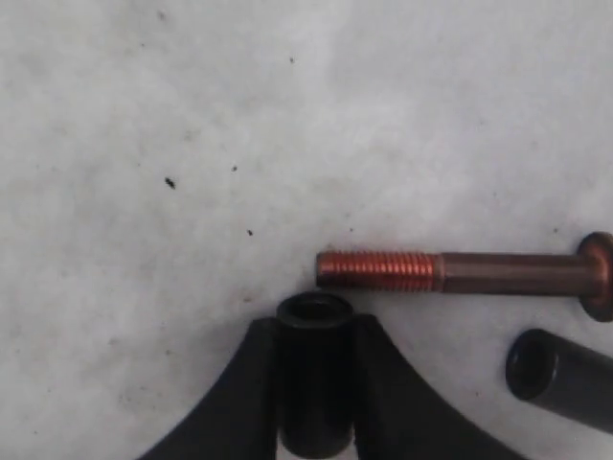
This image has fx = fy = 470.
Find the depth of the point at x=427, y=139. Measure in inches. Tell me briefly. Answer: Somewhere near 4.3 inches.
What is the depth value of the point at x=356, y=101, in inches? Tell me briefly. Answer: Maybe 4.1 inches.
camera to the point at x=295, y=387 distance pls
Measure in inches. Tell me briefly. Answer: Approximately 4.1 inches.
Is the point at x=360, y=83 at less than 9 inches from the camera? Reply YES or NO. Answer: YES.
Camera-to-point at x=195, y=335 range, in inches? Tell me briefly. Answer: 4.5 inches from the camera.
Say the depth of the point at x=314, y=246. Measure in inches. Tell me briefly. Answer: Around 4.4 inches.
